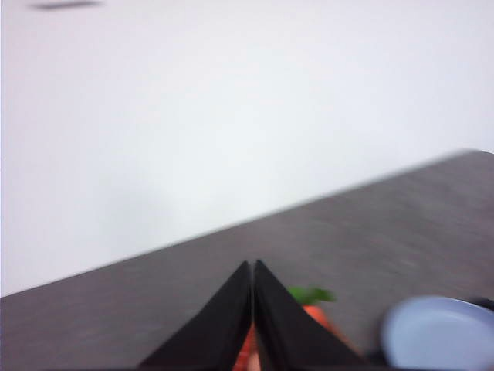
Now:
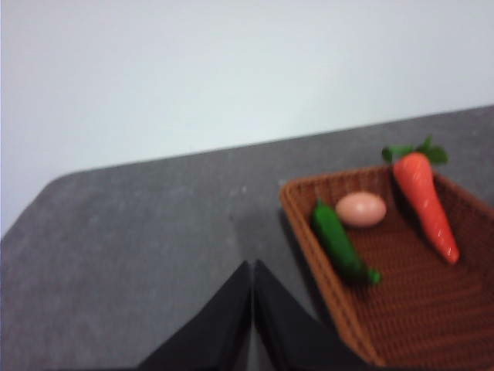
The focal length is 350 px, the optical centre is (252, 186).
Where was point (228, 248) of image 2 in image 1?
out of view
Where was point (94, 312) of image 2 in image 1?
out of view
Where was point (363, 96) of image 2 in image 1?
[258, 191]
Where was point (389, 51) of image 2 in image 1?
[276, 153]
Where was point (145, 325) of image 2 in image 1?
out of view
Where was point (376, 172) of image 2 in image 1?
hidden
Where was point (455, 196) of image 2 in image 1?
hidden
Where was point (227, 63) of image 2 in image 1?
[121, 182]
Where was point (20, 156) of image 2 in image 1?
out of view
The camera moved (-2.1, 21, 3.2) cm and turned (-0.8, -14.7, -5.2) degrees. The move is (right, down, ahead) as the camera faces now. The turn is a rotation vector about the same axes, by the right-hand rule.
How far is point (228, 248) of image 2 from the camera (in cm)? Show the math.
Match in image 1: out of view, so can't triangulate
Estimated depth ≈ 45.6 cm
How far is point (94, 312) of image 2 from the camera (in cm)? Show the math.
Match in image 1: out of view, so can't triangulate
Estimated depth ≈ 38.3 cm
